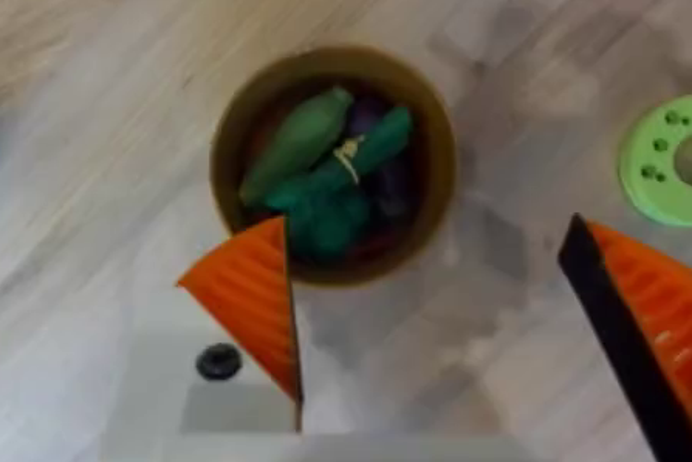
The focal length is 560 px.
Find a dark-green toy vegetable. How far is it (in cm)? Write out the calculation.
Pixel: (311, 127)
Edge pixels: (241, 199), (347, 93)
Span in the image = √((347 - 241)² + (199 - 93)²) = 150 px
Physical span ≈ 9.0 cm
Distance from the camera = focal length × physical span / span in the image = 560 × 9.0 / 150 = 33.6 cm
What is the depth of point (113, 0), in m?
0.405
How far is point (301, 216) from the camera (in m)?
0.335
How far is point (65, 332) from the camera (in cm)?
42.1
